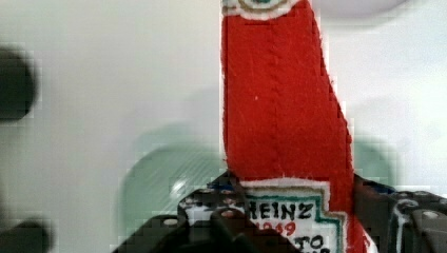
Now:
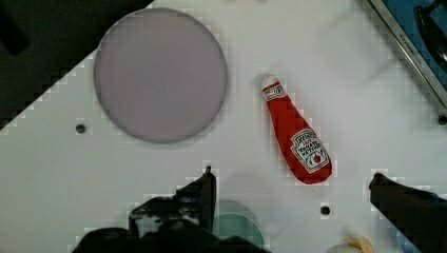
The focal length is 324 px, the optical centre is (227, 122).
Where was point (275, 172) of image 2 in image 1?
out of view
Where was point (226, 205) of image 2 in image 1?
out of view
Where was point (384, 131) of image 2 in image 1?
out of view
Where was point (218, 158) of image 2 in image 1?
out of view
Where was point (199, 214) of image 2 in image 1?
on the gripper
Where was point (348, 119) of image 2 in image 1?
out of view
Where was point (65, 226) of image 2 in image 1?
out of view
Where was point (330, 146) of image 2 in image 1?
out of view
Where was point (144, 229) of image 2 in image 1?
on the gripper
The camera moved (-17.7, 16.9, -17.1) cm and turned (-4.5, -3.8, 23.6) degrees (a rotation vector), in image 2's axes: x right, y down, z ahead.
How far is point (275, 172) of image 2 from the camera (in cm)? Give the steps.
Same point in image 1: out of view, so can't triangulate
Estimated depth ≈ 59.1 cm
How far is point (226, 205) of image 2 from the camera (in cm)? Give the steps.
Same point in image 1: out of view, so can't triangulate
Estimated depth ≈ 58.8 cm
